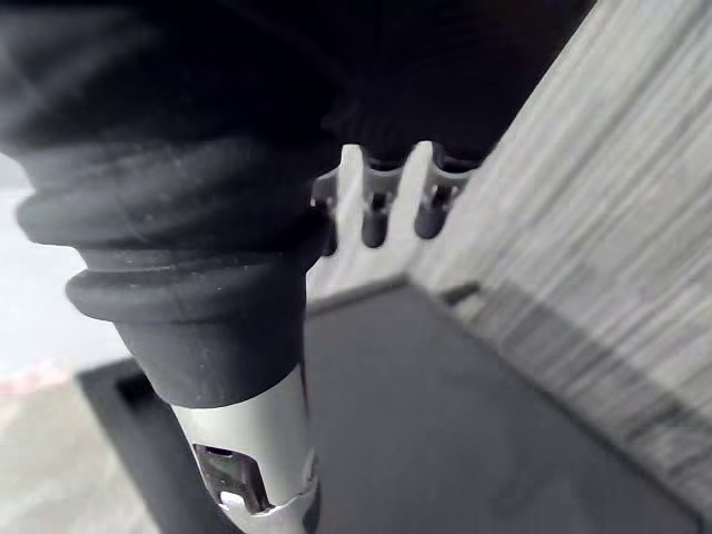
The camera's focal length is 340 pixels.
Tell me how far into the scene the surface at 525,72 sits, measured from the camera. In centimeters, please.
6.9 cm
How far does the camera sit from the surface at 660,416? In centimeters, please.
54.1 cm
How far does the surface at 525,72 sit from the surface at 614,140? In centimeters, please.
58.4 cm
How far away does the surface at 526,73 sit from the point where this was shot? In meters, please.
0.070 m
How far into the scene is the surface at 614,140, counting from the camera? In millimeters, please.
497 mm
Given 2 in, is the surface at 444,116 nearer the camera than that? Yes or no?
No
